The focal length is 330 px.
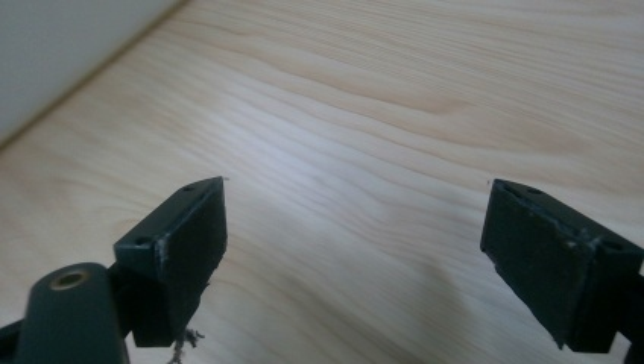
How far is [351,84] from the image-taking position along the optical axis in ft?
0.565

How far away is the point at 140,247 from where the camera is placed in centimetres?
6.2

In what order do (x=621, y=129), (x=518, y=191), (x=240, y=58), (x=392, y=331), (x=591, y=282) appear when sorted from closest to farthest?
(x=591, y=282), (x=518, y=191), (x=392, y=331), (x=621, y=129), (x=240, y=58)

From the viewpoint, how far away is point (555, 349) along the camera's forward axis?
0.340ft

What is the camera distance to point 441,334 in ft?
0.358

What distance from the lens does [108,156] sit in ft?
0.542

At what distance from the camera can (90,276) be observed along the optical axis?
6.1 centimetres

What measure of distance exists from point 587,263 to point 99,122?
0.697ft

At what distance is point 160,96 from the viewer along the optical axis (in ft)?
0.603

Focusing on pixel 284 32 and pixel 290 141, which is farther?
pixel 284 32

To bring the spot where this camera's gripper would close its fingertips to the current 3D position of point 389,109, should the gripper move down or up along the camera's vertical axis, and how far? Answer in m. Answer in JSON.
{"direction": "up", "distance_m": 0.041}

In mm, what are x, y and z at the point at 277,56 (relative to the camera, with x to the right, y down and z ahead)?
(-26, -72, 190)

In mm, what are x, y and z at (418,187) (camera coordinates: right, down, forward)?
(40, 2, 138)

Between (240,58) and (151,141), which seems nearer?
(151,141)

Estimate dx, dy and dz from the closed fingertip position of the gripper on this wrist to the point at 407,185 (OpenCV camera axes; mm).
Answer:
(27, -5, 26)

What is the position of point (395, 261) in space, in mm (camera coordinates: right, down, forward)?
(28, 30, 123)

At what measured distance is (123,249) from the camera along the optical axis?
0.203 feet

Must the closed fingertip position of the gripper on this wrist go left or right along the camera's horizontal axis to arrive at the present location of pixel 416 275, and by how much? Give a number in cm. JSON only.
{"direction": "right", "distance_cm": 2.6}

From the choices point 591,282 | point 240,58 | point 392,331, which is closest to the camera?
point 591,282

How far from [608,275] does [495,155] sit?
0.088m

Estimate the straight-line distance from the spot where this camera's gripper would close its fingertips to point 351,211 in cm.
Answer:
2.4

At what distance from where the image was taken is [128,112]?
7.06 inches

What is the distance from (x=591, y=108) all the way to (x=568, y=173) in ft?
0.132

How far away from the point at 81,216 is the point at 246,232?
8.0 centimetres

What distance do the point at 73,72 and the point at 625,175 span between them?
0.273 m

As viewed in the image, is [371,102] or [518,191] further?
[371,102]

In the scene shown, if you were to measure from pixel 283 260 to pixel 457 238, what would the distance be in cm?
6.7
